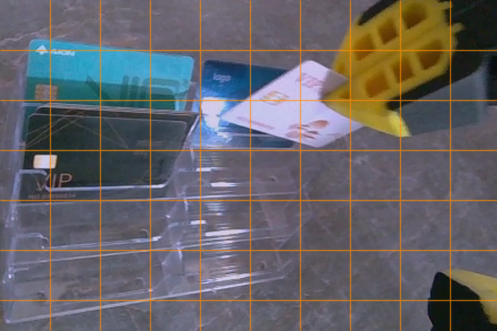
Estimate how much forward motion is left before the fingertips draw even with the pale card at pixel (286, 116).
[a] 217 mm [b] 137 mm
b
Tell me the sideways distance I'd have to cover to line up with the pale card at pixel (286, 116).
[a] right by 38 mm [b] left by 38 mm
a
